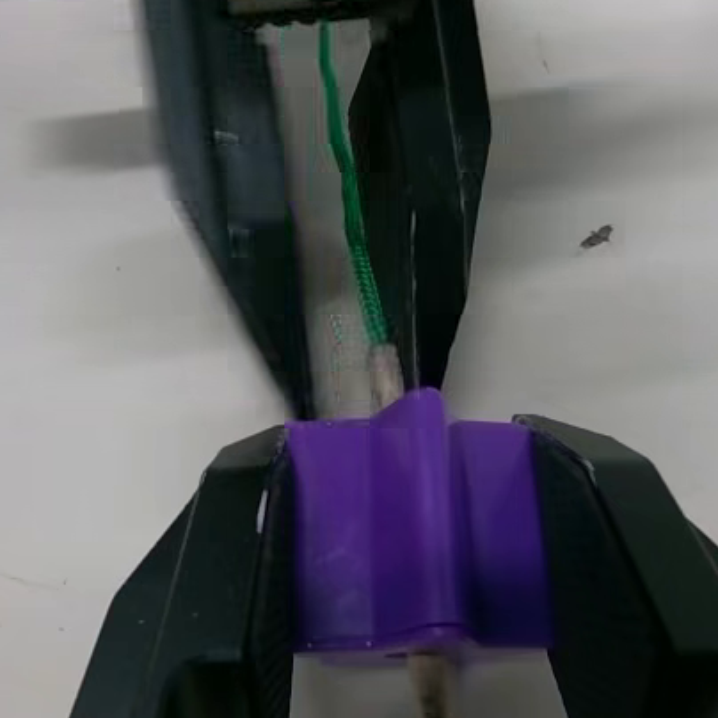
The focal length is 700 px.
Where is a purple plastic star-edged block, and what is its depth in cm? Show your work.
Location: (418, 537)
Endpoints: (413, 392), (423, 647)
Size in the image = sqrt((423 - 413)^2 + (647 - 392)^2) = 255 px
True size ≈ 3.0 cm
Distance from the camera = focal length * true size / size in the image = 700 * 3.0 / 255 = 8.2 cm
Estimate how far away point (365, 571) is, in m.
0.078
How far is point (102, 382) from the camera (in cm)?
11.3
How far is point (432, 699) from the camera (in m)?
0.089
